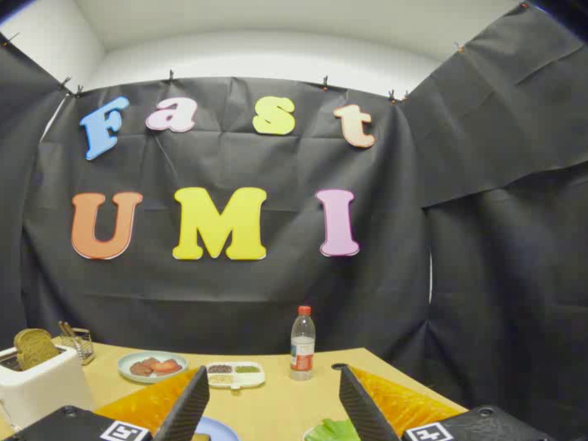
the red cap @ (304, 311) camera range ... 636 mm
additional distance the surface at (278, 289) beyond the surface at (102, 373) ... 507 mm
farther one between the surface at (327, 116) and the small metal rack @ (77, 342) ... the surface at (327, 116)
nearer the camera, the surface at (339, 404) or the surface at (262, 313) ... the surface at (339, 404)
camera-to-surface at (247, 93) distance ... 1151 mm
measured depth of the surface at (80, 150) ... 904 mm
